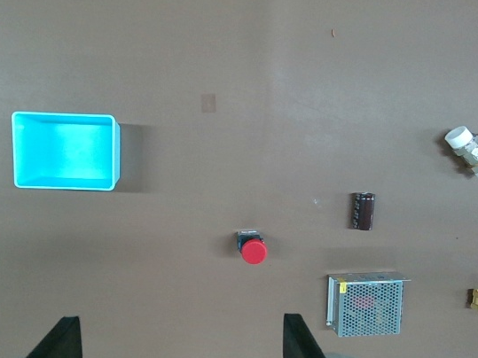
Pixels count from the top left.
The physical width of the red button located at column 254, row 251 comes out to 37 millimetres.
